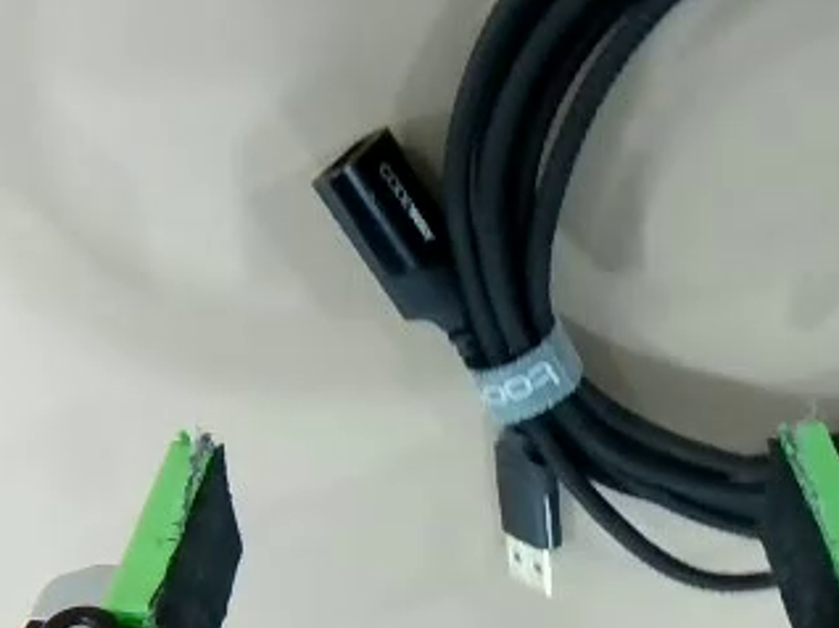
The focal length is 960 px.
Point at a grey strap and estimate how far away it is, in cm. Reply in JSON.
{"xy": [526, 381], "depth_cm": 16.3}
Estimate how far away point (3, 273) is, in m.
0.176
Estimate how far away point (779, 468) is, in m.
0.130
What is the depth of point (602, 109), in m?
0.166
